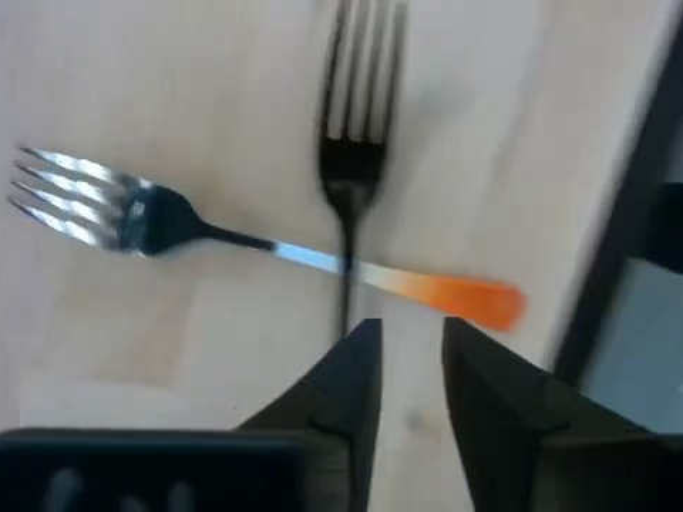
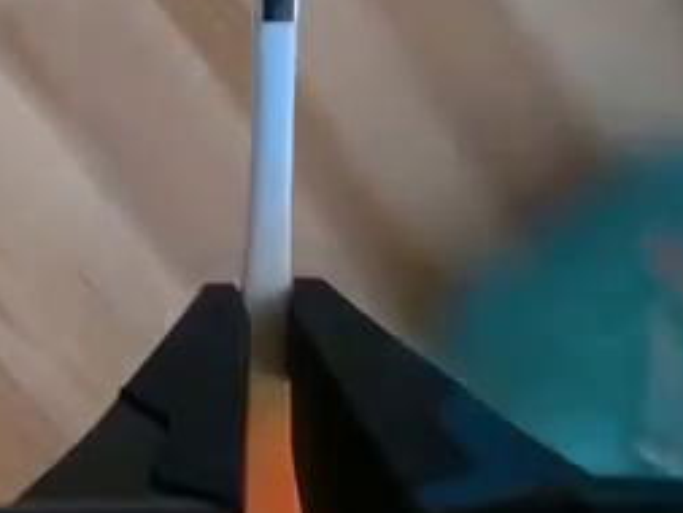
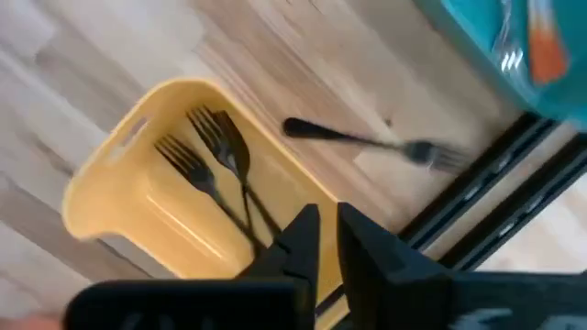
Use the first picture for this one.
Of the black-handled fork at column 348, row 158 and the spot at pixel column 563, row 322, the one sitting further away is the spot at pixel column 563, row 322.
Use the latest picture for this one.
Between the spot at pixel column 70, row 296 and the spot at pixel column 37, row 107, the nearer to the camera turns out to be the spot at pixel column 37, row 107.
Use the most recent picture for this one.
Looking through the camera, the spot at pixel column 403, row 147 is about 28 cm away.
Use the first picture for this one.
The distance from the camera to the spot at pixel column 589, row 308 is 18 cm.
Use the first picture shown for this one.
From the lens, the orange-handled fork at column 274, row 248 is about 15 cm away.
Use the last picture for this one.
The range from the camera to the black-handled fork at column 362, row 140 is 28 cm.
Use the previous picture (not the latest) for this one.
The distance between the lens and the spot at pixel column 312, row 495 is 9 cm.
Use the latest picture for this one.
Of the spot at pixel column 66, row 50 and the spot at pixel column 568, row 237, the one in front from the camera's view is the spot at pixel column 66, row 50.
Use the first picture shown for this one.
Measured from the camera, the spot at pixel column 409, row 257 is 16 cm away.
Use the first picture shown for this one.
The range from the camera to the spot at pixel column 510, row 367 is 8 cm.
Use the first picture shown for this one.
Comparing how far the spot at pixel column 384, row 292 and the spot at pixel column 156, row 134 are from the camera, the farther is the spot at pixel column 384, row 292.
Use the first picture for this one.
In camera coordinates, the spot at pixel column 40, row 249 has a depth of 14 cm.
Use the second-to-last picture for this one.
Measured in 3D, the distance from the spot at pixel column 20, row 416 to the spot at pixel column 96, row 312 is 4 cm.
